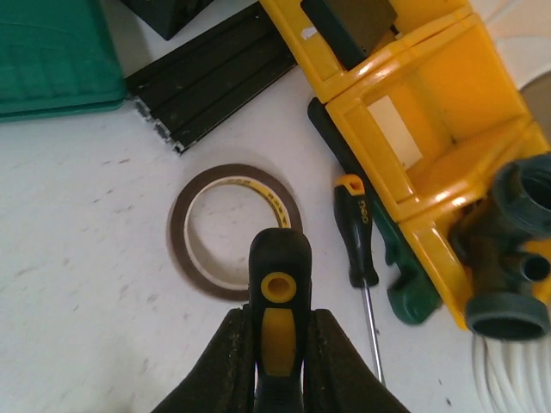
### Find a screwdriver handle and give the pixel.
(279, 293)

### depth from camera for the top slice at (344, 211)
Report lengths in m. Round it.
This photo doesn't show any top slice.

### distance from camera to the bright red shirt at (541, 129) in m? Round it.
I don't see any bright red shirt in this image.

